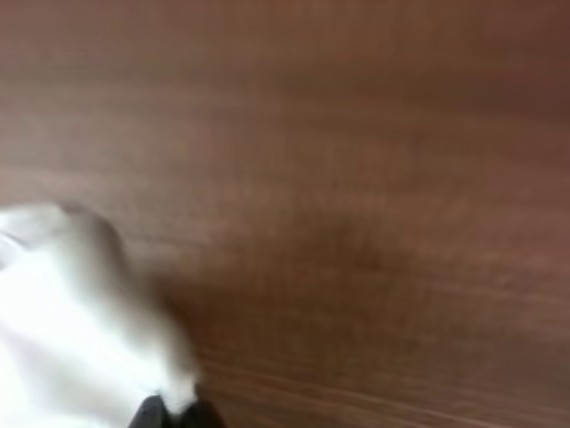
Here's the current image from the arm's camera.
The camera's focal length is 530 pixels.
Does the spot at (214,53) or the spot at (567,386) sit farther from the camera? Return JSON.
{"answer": "spot at (214,53)"}
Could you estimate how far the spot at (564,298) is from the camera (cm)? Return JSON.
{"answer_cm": 18.8}
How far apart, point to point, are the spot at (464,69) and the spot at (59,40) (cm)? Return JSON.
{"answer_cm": 16.8}
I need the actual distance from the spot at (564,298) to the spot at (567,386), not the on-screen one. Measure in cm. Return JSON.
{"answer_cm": 2.8}
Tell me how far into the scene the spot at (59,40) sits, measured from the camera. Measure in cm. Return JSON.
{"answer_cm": 22.9}
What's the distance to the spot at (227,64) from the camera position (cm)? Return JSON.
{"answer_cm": 21.4}
